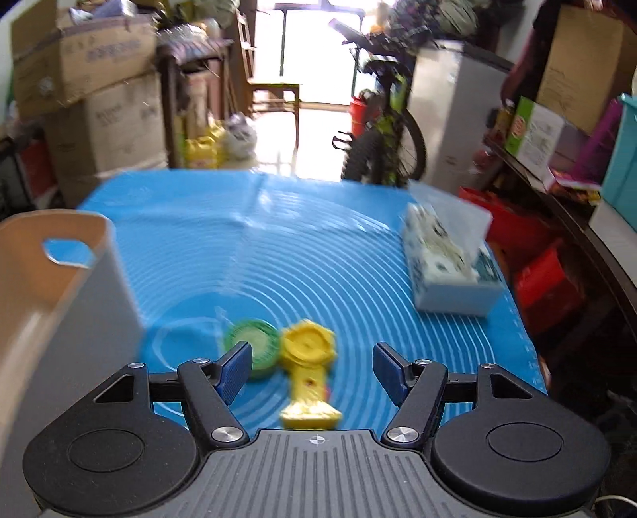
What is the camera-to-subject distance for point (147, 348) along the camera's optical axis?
0.235 meters

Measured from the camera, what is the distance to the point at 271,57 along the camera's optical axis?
2.243 metres

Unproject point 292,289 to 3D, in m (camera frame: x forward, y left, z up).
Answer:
(0.301, 0.025, -0.009)

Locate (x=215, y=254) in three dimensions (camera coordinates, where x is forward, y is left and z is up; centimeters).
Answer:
(33.1, 11.8, 3.0)

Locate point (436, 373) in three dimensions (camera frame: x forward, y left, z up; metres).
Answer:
(0.085, -0.038, -0.030)

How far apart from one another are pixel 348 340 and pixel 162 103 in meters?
1.164

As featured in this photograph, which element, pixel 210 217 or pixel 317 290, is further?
pixel 210 217

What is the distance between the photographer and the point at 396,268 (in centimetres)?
33.6

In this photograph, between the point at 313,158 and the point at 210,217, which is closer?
the point at 210,217

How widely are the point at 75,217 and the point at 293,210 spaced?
0.284 m

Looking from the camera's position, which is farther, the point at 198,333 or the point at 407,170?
the point at 407,170

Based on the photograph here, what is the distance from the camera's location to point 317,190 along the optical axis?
454 mm

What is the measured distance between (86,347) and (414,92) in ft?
6.325

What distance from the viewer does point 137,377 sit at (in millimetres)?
76

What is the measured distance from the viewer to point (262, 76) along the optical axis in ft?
7.779

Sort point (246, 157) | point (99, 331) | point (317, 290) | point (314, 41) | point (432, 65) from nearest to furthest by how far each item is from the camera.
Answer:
point (99, 331) → point (317, 290) → point (432, 65) → point (246, 157) → point (314, 41)

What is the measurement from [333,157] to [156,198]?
4.876 ft

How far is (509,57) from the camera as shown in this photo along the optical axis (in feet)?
3.540

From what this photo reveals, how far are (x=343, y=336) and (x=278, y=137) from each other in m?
1.954

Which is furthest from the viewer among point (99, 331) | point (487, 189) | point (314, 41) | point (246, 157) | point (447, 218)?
point (314, 41)

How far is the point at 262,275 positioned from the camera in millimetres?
312

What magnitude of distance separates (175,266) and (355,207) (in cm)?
26.1

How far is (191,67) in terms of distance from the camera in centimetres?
107.3
